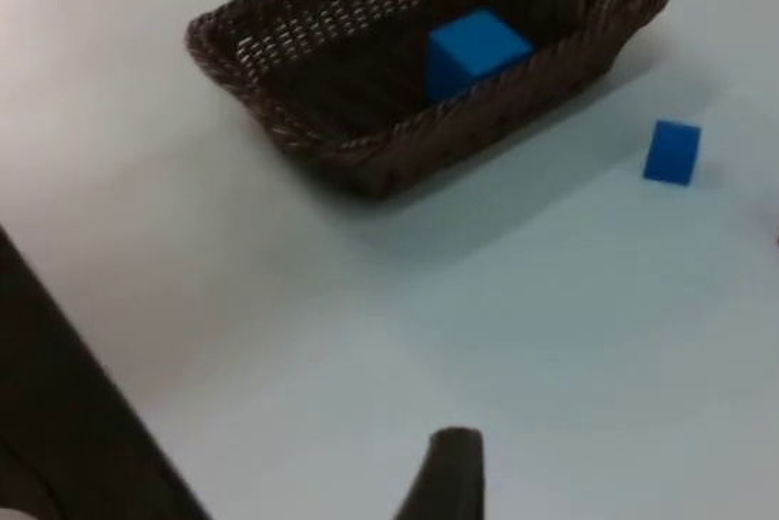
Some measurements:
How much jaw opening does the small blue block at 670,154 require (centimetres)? 3.0
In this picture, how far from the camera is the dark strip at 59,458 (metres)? 1.225
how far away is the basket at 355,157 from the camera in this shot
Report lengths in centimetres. 48.2
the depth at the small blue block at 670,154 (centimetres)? 55.1
